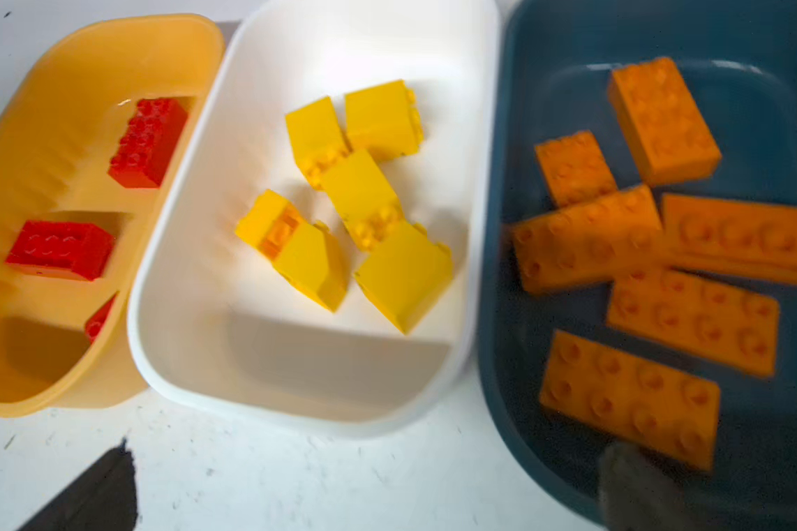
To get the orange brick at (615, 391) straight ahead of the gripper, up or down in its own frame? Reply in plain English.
Shift down.

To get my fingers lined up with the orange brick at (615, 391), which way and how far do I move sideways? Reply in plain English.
About 0.103 m to the right, I think.

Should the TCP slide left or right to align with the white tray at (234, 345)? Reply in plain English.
Left.

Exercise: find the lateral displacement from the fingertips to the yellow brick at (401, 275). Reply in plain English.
Roughly 0.015 m to the right.

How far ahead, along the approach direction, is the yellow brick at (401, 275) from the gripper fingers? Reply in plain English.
Something like 0.130 m.

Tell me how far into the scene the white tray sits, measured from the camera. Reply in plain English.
The depth is 0.271 m.

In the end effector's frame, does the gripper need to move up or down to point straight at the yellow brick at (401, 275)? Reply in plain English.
It's down.

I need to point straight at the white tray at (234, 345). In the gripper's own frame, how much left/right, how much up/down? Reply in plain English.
It's 0.079 m to the left and 0.102 m down.

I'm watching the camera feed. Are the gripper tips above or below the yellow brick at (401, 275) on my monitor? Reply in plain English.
The gripper tips appear below the yellow brick at (401, 275) in the picture.

